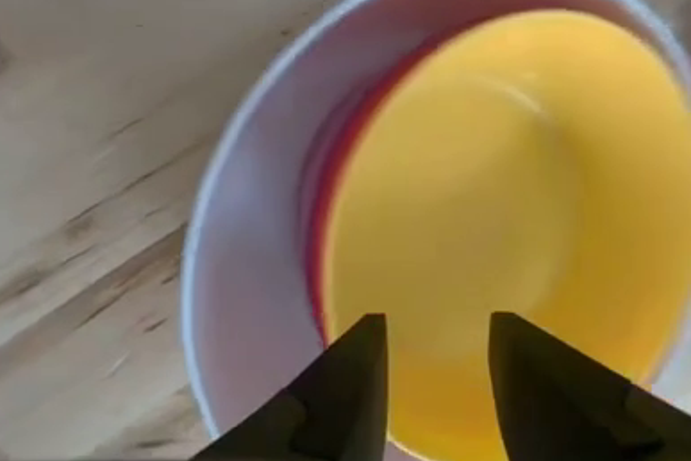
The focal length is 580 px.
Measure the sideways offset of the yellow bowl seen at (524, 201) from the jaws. 33 mm to the right.
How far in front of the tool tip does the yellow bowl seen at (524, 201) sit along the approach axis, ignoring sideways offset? 87 mm.
